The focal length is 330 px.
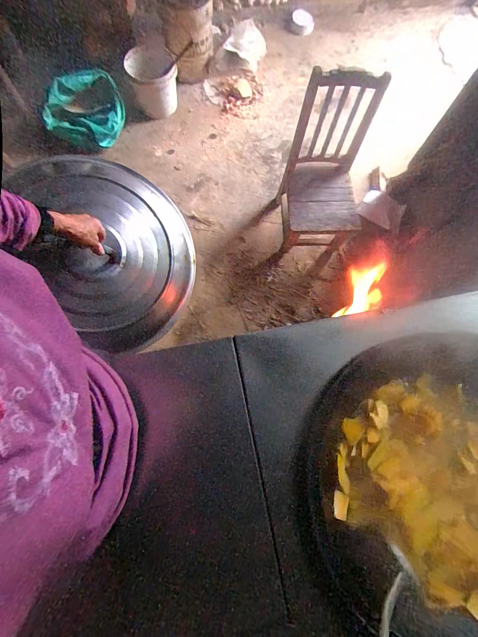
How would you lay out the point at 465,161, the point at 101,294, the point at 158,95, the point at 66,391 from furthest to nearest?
the point at 158,95 > the point at 465,161 > the point at 101,294 > the point at 66,391

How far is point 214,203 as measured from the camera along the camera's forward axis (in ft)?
5.385

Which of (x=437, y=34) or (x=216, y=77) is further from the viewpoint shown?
(x=437, y=34)

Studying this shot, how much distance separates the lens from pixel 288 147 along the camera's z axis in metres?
1.701

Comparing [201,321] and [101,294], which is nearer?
[101,294]

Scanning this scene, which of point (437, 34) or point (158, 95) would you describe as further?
point (437, 34)

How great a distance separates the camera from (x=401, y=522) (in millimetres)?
544

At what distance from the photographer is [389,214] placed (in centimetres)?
164.6

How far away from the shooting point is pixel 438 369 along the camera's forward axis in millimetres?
626

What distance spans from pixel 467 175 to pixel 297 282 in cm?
82.4

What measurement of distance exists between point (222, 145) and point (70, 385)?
5.602ft

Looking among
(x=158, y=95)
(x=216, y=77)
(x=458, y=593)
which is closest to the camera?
(x=458, y=593)

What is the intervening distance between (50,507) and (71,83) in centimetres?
182.5

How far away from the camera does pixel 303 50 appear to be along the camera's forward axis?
184.0 cm

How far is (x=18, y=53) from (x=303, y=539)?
6.784 feet

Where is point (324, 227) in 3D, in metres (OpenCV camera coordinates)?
(0.355, -0.378, 1.392)

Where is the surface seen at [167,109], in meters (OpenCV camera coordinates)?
(-0.348, -1.020, 1.632)

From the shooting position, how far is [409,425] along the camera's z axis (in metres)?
0.604

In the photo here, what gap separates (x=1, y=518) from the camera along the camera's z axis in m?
0.206

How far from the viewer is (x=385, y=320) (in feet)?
2.002

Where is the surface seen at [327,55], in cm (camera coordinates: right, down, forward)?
(51.1, -151.2, 192.2)

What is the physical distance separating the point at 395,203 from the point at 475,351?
1226 mm

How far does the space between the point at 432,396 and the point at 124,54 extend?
6.433 feet
